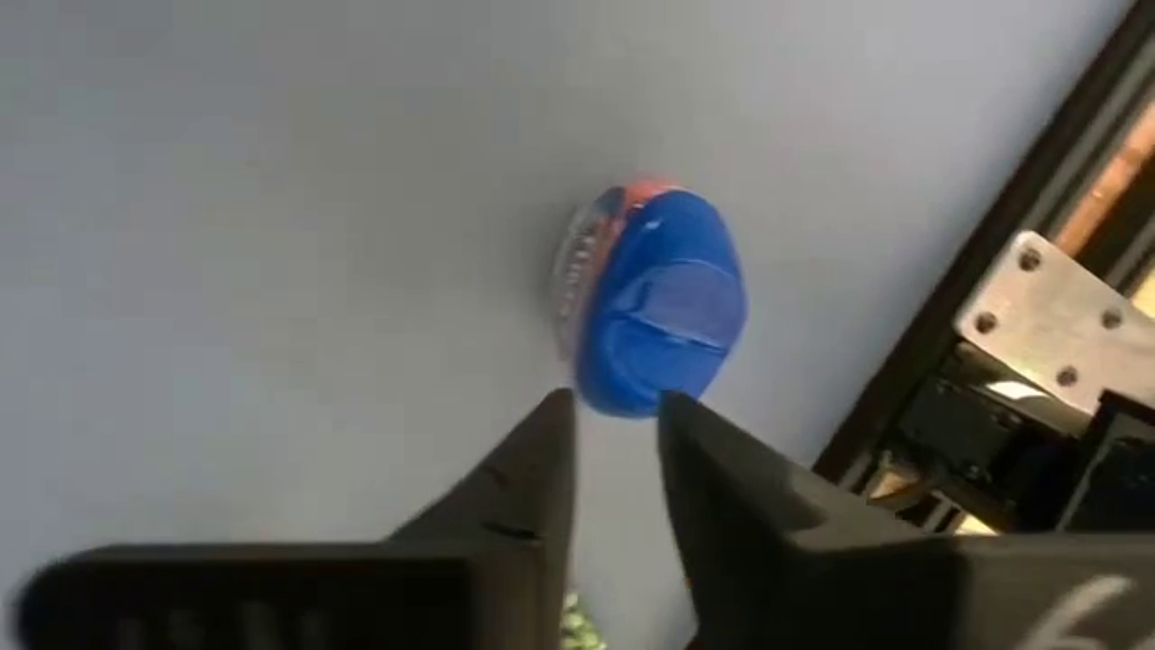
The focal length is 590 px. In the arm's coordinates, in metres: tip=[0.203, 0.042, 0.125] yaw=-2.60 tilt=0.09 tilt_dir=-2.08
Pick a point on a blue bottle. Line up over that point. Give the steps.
Blue bottle: pixel (654, 302)
Where the gripper would land: (602, 345)
Error right in the picture ≈ 0.013 m
Error up in the picture ≈ 0.011 m
Picture right, in the arm's axes = (cos(yaw), sin(yaw)) = (cos(-2.60), sin(-2.60)) = (-0.857, -0.516)
Picture up, in the arm's axes = (-sin(yaw), cos(yaw)) = (0.516, -0.857)
Move = error right · picture right + error up · picture up = 0.013 · (-0.857, -0.516) + 0.011 · (0.516, -0.857) = (-0.005, -0.016) m
New position = tip + move = (0.203, 0.042) + (-0.005, -0.016) = (0.198, 0.026) m
Distance to move = √((-0.005)² + (-0.016)²) = 0.017 m
Lined up before moving (within 0.02 m)? 0.017 < 0.02, so yes
